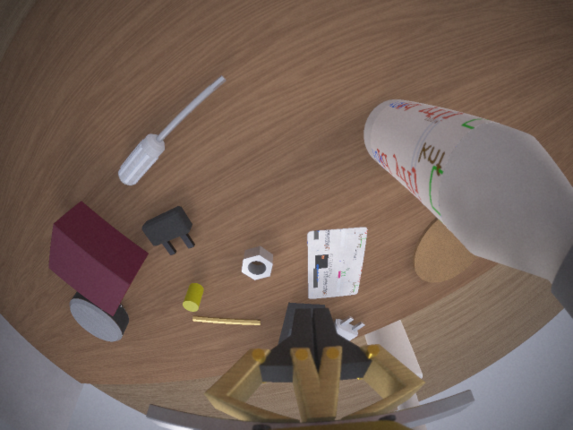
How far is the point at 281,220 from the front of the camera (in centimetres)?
20.9

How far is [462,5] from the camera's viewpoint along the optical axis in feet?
0.383

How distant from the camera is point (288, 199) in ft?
0.654

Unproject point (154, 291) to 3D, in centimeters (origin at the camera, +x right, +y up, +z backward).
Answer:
(-15.0, -8.7, -24.9)

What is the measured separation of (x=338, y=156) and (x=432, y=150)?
96mm

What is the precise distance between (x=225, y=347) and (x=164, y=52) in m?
0.339

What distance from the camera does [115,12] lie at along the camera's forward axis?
0.115 metres

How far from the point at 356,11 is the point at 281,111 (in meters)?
0.095

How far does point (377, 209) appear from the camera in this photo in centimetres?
20.6

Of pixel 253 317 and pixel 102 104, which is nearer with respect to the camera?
pixel 102 104

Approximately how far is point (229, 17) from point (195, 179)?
12.6 centimetres

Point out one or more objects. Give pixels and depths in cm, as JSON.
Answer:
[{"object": "plug", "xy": [169, 228], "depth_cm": 19.3}, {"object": "cap", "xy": [193, 297], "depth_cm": 22.4}, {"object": "charger", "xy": [347, 329], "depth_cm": 27.0}, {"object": "nut", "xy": [257, 269], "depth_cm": 22.6}, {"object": "bottle", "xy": [482, 185], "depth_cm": 6.4}, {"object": "screwdriver", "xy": [156, 142], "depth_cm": 15.7}]

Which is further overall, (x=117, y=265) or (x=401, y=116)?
(x=117, y=265)

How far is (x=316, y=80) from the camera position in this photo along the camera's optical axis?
0.510 ft

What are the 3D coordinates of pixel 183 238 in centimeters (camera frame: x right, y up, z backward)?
(-9.0, -2.1, -20.4)

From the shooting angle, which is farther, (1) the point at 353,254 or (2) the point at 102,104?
(1) the point at 353,254

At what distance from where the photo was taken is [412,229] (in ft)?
0.716

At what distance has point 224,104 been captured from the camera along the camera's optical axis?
0.162m
